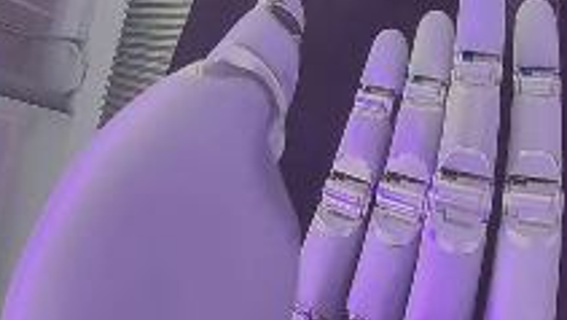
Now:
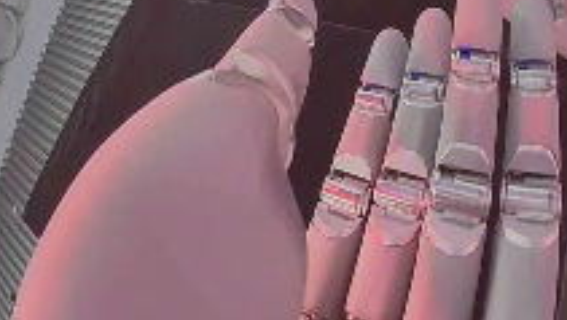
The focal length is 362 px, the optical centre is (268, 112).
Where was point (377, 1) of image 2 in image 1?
out of view
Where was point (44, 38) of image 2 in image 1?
[109, 62]
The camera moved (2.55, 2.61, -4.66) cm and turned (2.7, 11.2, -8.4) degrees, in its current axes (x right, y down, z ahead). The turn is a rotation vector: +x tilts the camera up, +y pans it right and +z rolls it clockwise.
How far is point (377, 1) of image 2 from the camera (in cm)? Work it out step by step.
Match in image 1: out of view, so can't triangulate
Depth ≈ 77.7 cm
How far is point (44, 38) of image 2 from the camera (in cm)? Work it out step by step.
Match in image 1: (109, 62)
Lens distortion: too large to triangulate
Depth ≈ 132.9 cm
